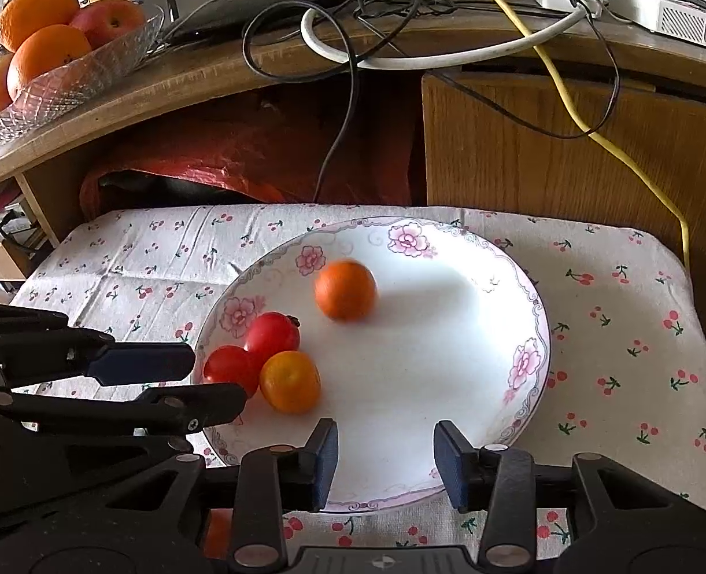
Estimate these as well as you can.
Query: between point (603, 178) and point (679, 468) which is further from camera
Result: point (603, 178)
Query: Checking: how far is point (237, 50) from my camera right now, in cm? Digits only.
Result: 27.3
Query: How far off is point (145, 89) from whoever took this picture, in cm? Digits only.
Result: 26.2
